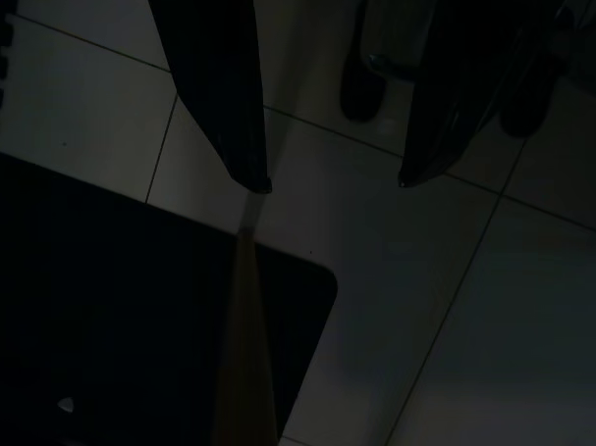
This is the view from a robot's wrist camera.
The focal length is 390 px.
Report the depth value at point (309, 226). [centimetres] 70.9
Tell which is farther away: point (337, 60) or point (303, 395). point (303, 395)
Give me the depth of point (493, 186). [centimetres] 67.9
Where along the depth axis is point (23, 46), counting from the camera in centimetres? 67.5
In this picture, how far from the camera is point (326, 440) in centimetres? 79.6
